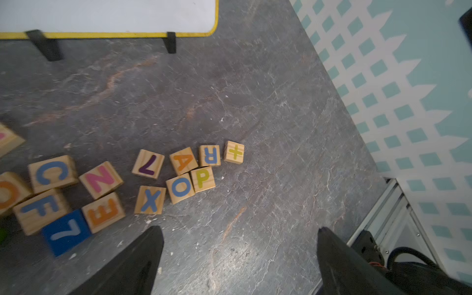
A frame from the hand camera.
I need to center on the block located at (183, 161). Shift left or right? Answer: Relative to the gripper, the block located at (183, 161) is on the left.
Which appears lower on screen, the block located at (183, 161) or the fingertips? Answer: The fingertips are lower in the frame.
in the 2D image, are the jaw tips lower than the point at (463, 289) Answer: No.
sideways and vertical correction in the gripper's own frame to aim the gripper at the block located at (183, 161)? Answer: In the gripper frame, pointing the fingers straight at the block located at (183, 161) calls for a shift of 7.6 cm left and 3.7 cm down.
